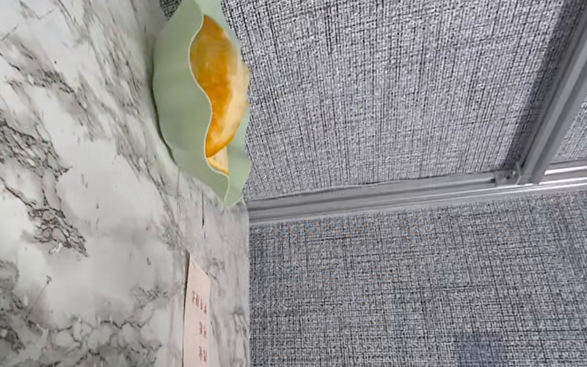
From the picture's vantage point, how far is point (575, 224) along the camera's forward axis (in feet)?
3.005

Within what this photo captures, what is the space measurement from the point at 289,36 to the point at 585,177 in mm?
547

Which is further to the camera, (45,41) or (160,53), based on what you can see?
(160,53)

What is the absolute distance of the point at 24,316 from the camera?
9.10 inches

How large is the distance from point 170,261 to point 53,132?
0.717 ft

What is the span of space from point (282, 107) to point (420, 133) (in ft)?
0.717

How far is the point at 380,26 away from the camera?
669 mm

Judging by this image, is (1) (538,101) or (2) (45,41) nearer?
(2) (45,41)

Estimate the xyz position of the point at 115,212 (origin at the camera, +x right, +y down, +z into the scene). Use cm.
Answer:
(-13.7, 2.1, 36.2)

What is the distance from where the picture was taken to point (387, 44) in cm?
69.4

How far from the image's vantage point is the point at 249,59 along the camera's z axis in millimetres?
682

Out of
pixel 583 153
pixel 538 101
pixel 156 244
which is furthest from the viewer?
pixel 583 153

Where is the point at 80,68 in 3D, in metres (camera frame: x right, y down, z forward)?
(-0.151, -0.078, 0.331)

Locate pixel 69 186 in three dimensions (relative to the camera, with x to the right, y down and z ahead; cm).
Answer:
(-14.4, 0.1, 29.6)

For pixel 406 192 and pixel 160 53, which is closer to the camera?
pixel 160 53

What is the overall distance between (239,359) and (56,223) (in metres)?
0.507

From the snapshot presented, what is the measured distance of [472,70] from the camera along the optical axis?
2.455ft

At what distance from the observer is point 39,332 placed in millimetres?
242

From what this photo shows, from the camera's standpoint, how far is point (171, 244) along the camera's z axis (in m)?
0.487

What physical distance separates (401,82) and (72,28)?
0.515 metres

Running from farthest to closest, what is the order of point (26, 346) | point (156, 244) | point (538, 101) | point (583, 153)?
point (583, 153)
point (538, 101)
point (156, 244)
point (26, 346)

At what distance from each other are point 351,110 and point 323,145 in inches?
3.29

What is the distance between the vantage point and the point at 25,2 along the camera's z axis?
27.1cm
